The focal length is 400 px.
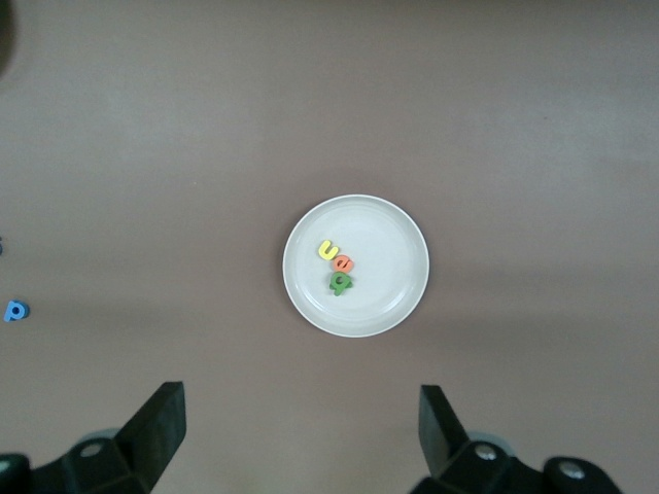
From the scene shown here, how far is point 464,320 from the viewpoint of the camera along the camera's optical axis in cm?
57.5

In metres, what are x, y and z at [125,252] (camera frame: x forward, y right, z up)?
(0.561, -0.293, -0.006)

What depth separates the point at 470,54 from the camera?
513 mm

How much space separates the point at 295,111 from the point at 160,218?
0.24 meters

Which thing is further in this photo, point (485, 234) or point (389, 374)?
point (389, 374)

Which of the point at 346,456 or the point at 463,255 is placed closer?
the point at 463,255

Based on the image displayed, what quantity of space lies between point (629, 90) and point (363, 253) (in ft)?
1.35

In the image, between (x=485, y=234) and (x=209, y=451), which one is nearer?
(x=485, y=234)

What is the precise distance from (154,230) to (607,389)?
703 mm

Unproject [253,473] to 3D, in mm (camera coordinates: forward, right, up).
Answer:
(623, -123, -355)

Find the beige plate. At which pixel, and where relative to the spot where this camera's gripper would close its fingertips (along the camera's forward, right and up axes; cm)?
(390, 269), offset (39.6, 9.3, 3.1)

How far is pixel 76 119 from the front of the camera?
20.85 inches

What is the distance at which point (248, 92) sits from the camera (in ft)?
1.71

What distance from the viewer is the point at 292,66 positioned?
517 mm

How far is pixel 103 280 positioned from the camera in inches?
22.36

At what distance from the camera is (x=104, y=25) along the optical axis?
1.671ft

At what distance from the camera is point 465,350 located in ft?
1.91

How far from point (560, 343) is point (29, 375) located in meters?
0.79
